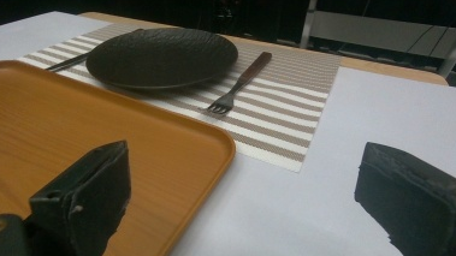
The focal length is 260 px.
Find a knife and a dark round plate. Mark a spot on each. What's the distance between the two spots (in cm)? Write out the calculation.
Knife: at (78, 59), depth ≈ 40.0 cm
Dark round plate: at (159, 58), depth ≈ 38.8 cm
Offset in the image plane ≈ 12.7 cm
Depth offset = 40.0 − 38.8 = 1.2 cm
Distance = √(offset in the image plane² + depth offset²) = √(12.7² + 1.2²) = 12.8 cm
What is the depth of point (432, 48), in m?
1.383
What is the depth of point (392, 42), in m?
1.463
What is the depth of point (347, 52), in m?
1.924
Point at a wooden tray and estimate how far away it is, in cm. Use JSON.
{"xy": [39, 117], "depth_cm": 28.3}
